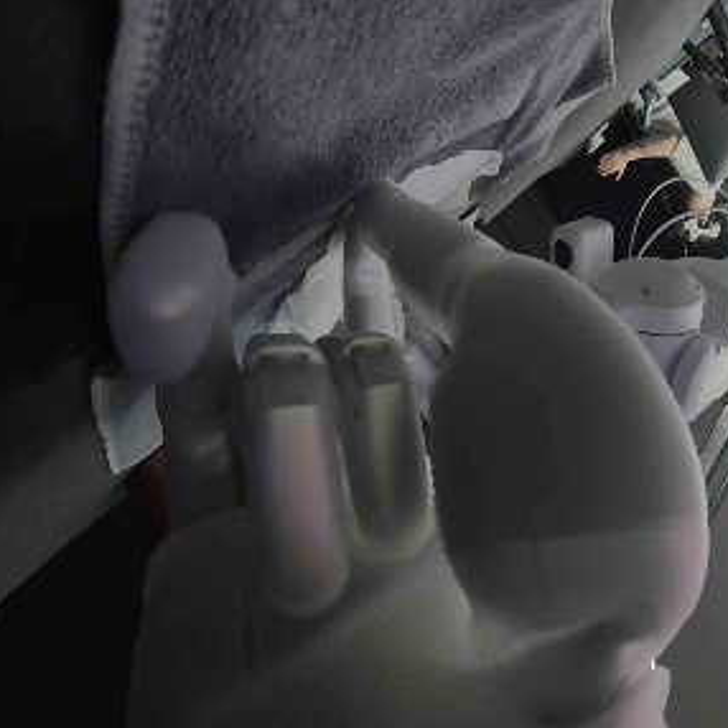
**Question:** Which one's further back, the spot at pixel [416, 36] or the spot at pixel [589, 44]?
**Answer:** spot at pixel [589, 44]

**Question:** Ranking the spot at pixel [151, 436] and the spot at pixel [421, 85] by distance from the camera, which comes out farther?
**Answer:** spot at pixel [151, 436]

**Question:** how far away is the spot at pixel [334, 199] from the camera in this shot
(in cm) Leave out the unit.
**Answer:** 10.5

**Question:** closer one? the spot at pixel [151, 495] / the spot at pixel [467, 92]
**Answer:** spot at pixel [467, 92]

